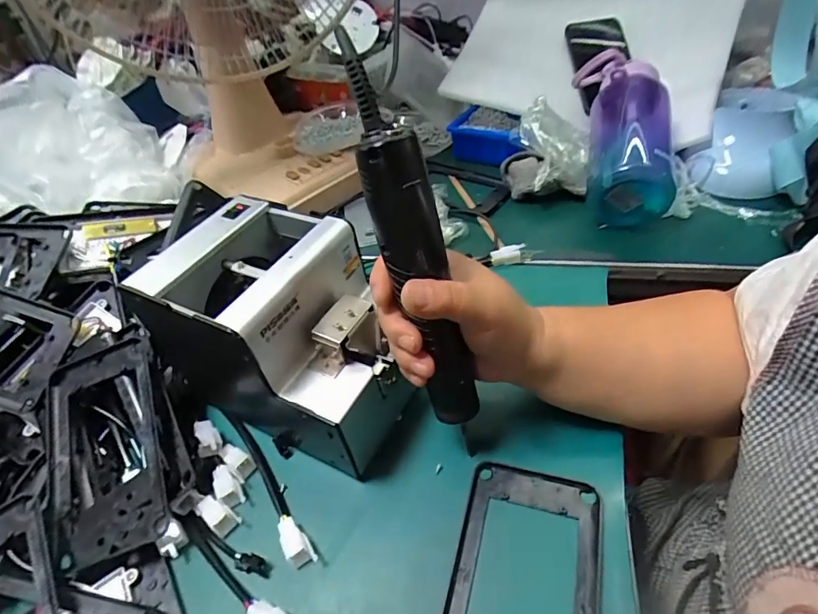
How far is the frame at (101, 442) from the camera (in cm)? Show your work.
Edges: (97, 353), (115, 558)
Real span across the view ≈ 15.9 cm
Span in the image = sqrt((115 - 97)^2 + (558 - 353)^2) = 206 px
Focal length ≈ 470 px
Depth = focal length * real span / span in the image = 470 * 15.9 / 206 = 36.3 cm
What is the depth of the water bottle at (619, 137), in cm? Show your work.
Edges: (612, 48), (634, 226)
Real span across the view ≈ 20.5 cm
Span in the image = sqrt((634 - 612)^2 + (226 - 48)^2) = 179 px
Depth = focal length * real span / span in the image = 470 * 20.5 / 179 = 53.8 cm
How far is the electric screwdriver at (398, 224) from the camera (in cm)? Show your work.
Edges: (343, 27), (450, 424)
Real span across the view ≈ 24.0 cm
Span in the image = sqrt((450 - 343)^2 + (424 - 27)^2) = 411 px
Depth = focal length * real span / span in the image = 470 * 24.0 / 411 = 27.4 cm
